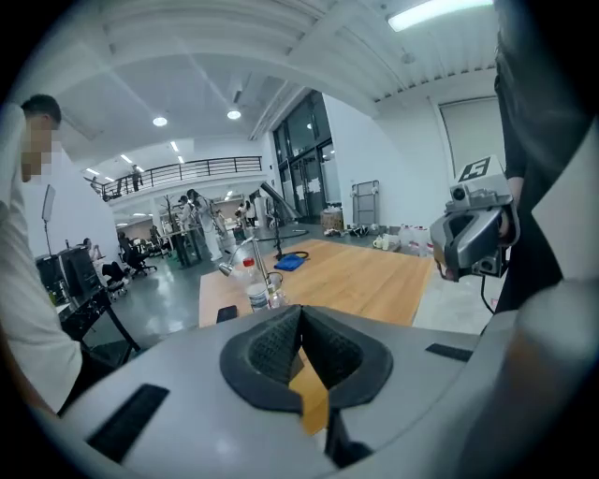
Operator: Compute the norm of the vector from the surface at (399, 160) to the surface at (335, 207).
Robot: 2.087 metres
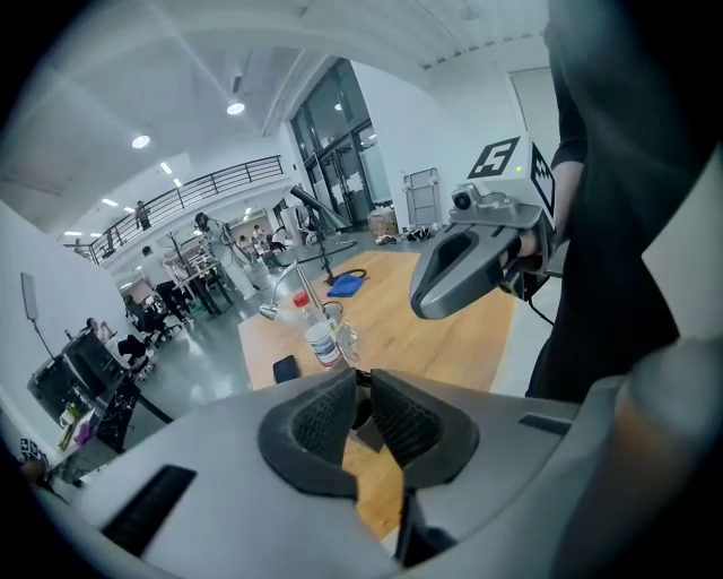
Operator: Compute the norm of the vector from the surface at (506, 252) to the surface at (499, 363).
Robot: 0.337 metres
